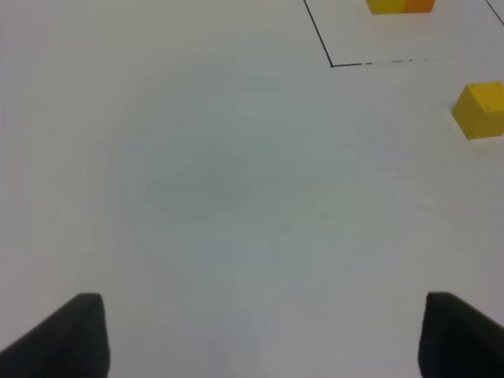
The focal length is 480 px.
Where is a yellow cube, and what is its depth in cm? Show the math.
Pixel: (478, 110)
Edge pixels: (478, 83), (478, 138)
Span in pixels = 138 − 83 = 55 px
Actual span ≈ 5.0 cm
Depth = focal length × actual span ÷ span in pixels = 480 × 5.0 ÷ 55 = 43.6 cm
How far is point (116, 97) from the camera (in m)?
0.47
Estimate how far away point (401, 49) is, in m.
0.53
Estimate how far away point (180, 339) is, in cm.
33.5
